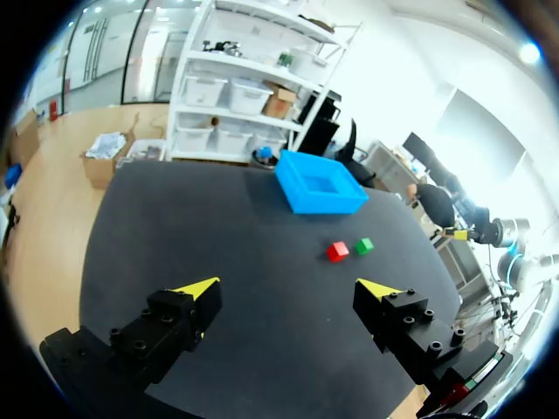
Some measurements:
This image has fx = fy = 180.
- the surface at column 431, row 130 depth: 88 inches
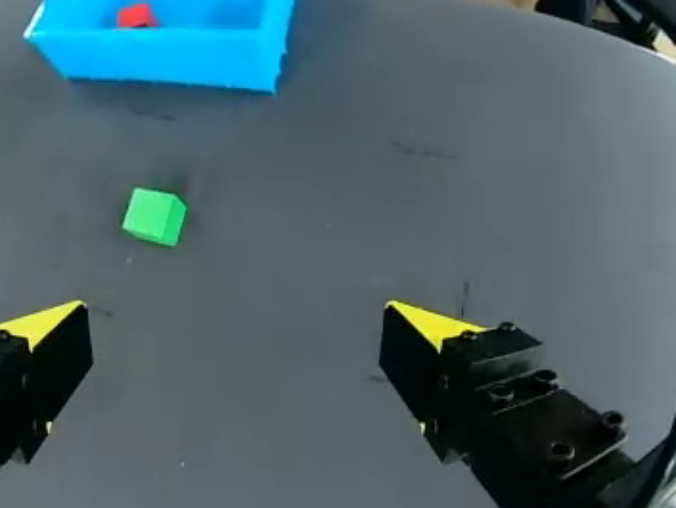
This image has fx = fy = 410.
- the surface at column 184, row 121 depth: 11 inches
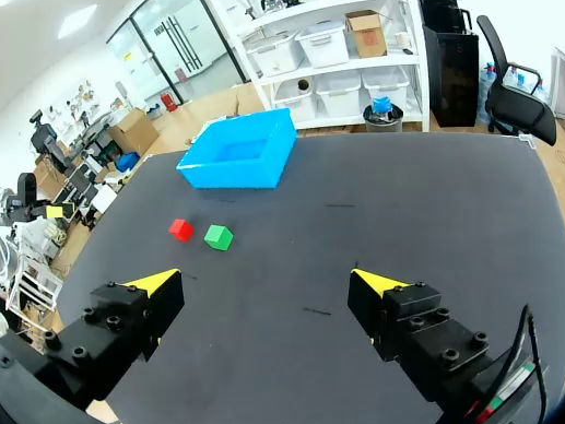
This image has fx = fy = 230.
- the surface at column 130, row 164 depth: 112 inches
